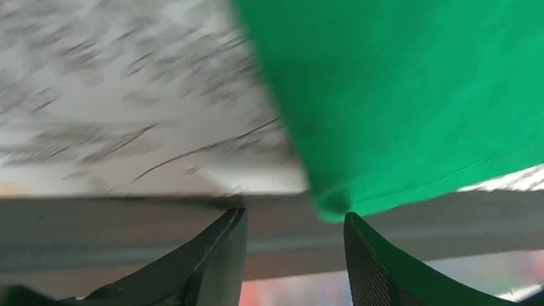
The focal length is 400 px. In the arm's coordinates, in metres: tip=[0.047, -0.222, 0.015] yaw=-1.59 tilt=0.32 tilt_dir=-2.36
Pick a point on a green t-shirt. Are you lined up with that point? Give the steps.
Green t-shirt: pixel (441, 57)
Where the gripper would land: (288, 207)
Gap right in the image ≈ 0.035 m
Gap up in the image ≈ 0.075 m
Image right, in the arm's axes = (cos(yaw), sin(yaw)) = (cos(-1.59), sin(-1.59)) = (-0.019, -1.000)
Image up, in the arm's axes = (-sin(yaw), cos(yaw)) = (1.000, -0.019)
Move = gap right × image right + gap up × image up = 0.035 × (-0.019, -1.000) + 0.075 × (1.000, -0.019) = (0.074, -0.036) m
Goal = tip + move = (0.047, -0.222) + (0.074, -0.036) = (0.121, -0.258) m
Distance to move = √(0.074² + (-0.036)²) = 0.082 m
Lined up (within 0.02 m)? 0.082 ≥ 0.02, so no
